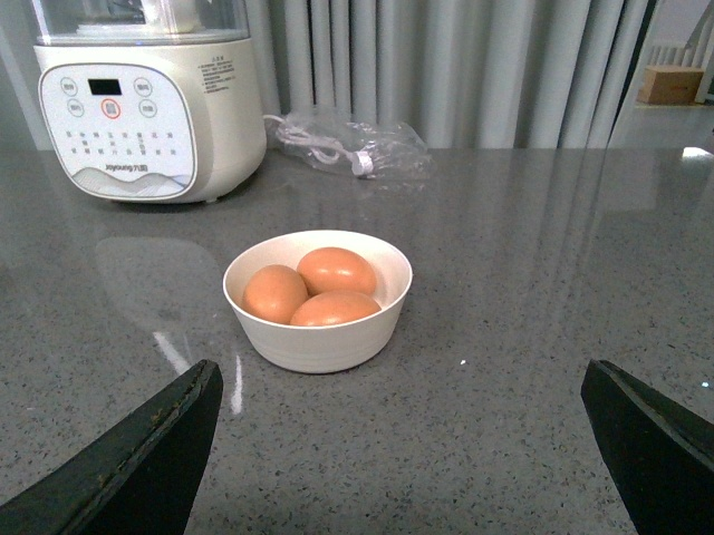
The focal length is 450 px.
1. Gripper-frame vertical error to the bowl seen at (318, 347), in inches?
down 3.4 in
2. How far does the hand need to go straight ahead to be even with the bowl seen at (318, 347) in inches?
4.5 in
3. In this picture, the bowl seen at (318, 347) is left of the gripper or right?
left
